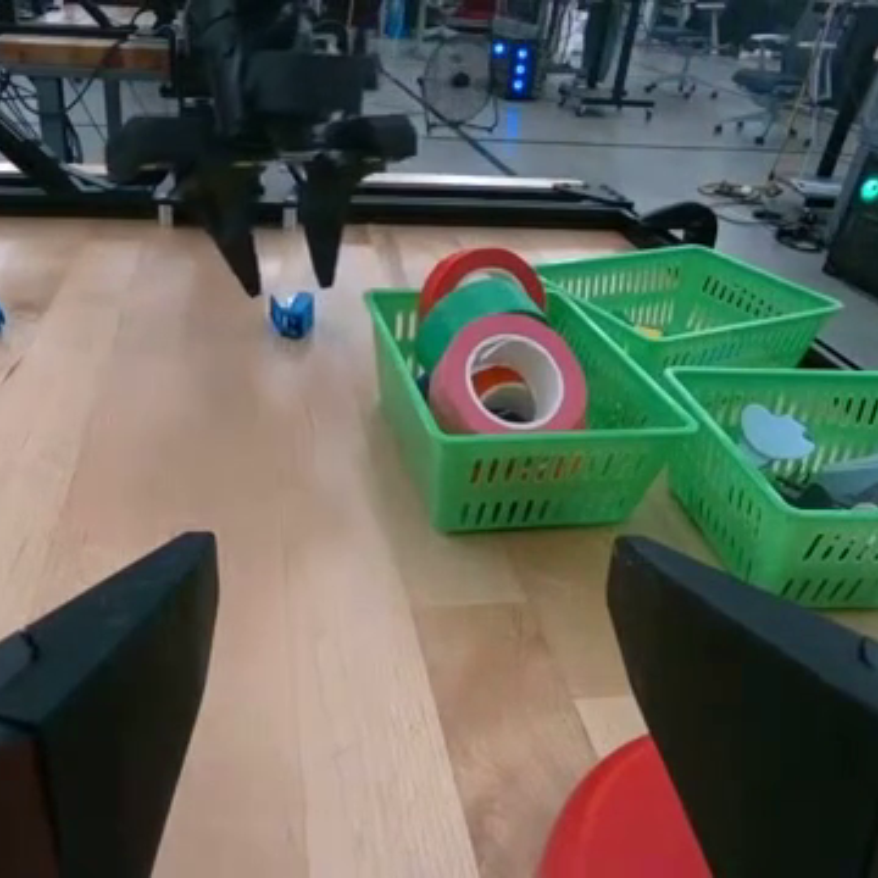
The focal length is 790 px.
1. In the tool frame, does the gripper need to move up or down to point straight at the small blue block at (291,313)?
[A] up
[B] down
[B]
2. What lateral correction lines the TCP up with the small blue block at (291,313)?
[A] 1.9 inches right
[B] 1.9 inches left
[B]
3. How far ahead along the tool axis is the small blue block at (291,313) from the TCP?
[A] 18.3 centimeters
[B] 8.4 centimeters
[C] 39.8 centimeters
[C]
